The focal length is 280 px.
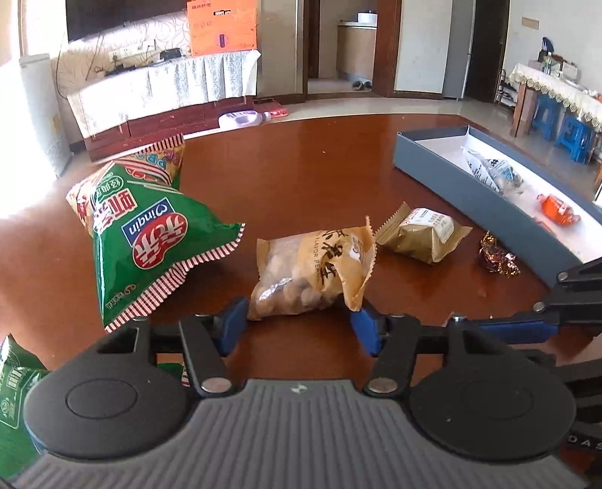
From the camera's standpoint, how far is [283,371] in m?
0.14

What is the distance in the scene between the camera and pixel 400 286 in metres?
0.18

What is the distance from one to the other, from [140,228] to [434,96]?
11.356ft

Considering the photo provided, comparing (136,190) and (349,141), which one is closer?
(136,190)

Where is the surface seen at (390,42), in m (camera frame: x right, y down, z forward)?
(0.863, -1.854, 2.164)

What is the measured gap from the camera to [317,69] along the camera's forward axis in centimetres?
322.8

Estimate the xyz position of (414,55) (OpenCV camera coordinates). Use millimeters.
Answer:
(1176, -1852, 2312)

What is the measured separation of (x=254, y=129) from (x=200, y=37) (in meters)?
1.42

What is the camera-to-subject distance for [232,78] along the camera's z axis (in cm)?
150.2

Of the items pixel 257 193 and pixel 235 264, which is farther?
pixel 257 193

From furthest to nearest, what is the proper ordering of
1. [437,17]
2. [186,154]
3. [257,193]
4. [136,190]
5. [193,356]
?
1. [437,17]
2. [186,154]
3. [257,193]
4. [136,190]
5. [193,356]

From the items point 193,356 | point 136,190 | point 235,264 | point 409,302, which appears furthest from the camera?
point 235,264

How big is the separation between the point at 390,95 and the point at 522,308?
2878 mm

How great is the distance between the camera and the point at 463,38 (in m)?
2.40

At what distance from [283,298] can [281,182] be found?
16.2 cm

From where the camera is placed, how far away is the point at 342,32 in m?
2.90

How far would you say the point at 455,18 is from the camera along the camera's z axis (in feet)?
7.16

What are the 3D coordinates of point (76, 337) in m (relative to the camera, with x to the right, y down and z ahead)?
(-0.158, 0.073, 0.141)

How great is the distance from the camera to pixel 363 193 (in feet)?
0.88

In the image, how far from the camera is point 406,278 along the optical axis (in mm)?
188

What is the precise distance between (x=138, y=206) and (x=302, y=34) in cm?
226.2

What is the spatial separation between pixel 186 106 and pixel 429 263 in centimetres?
175.1

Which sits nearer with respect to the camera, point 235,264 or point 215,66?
point 235,264
